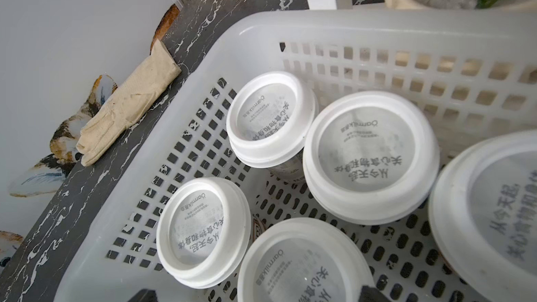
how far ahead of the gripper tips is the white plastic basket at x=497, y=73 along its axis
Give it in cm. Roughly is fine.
5
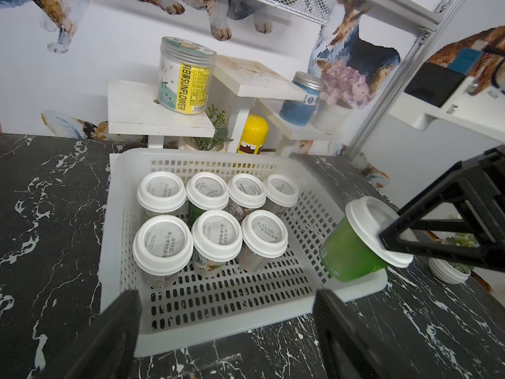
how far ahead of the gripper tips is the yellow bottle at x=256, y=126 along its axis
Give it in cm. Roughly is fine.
41
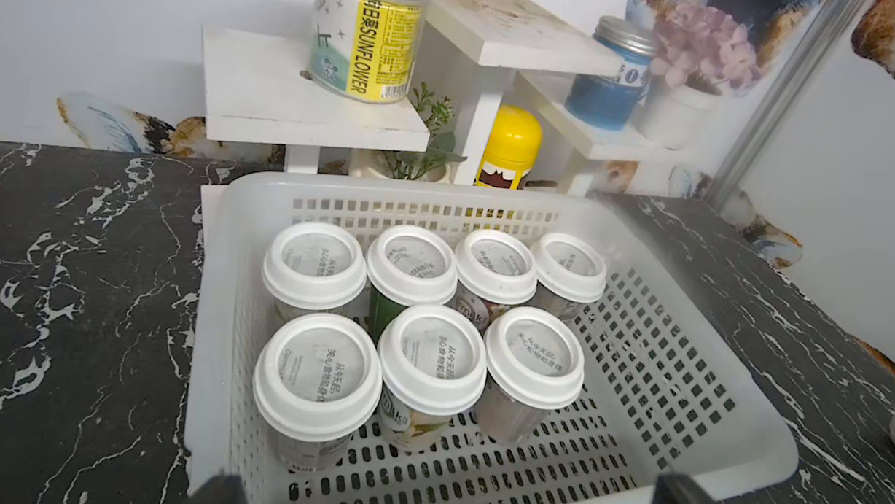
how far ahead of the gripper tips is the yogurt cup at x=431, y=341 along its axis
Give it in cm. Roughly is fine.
19
